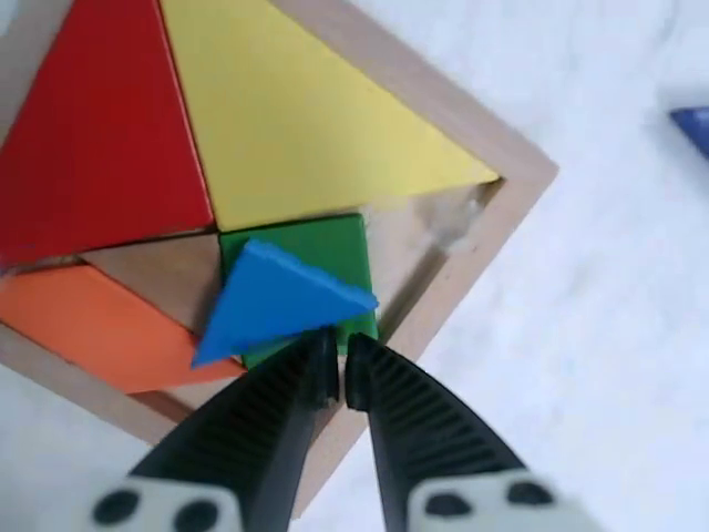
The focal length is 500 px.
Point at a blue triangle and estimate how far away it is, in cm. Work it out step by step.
Pixel: (267, 305)
Opposite edges: (251, 240), (285, 337)
Apparent span = √((285 − 251)² + (337 − 240)²) = 103 px
Physical span ≈ 2.7 cm
Depth = focal length × physical span / apparent span = 500 × 2.7 / 103 = 13.1 cm
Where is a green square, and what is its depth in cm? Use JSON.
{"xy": [316, 245], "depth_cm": 12.6}
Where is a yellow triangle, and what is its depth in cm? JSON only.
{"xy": [289, 123], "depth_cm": 11.9}
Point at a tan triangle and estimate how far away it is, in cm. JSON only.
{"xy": [161, 278], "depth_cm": 12.7}
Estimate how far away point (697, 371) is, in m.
0.157
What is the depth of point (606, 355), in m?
0.153
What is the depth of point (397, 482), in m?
0.080
